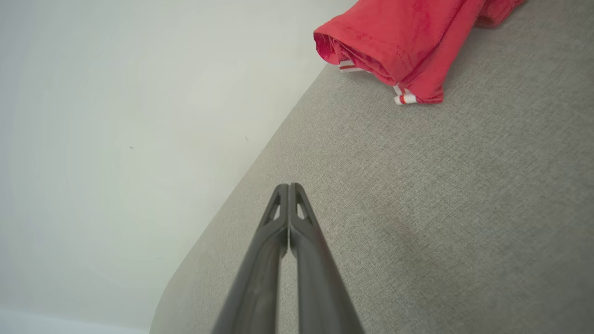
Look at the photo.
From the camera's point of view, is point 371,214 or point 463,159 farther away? Point 371,214.
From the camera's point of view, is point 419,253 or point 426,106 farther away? Point 426,106.
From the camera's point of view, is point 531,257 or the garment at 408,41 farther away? The garment at 408,41.
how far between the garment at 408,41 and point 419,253 16 centimetres.
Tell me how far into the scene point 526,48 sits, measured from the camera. 16 centimetres.
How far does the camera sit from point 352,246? 20 centimetres.
